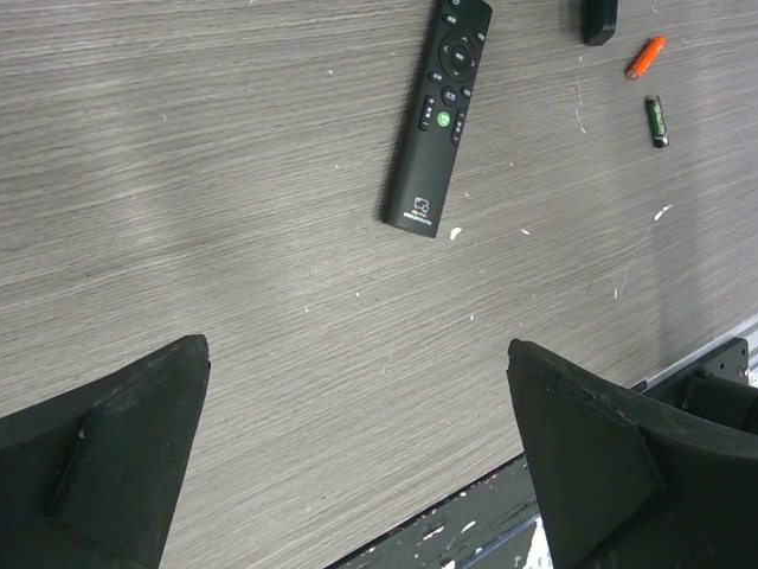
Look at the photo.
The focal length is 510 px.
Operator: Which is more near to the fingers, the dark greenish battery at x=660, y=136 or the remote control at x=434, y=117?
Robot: the remote control
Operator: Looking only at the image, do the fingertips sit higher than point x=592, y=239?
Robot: no
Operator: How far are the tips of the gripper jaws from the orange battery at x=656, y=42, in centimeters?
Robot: ~41.1 centimeters
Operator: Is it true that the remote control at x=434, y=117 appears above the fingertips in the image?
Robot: yes
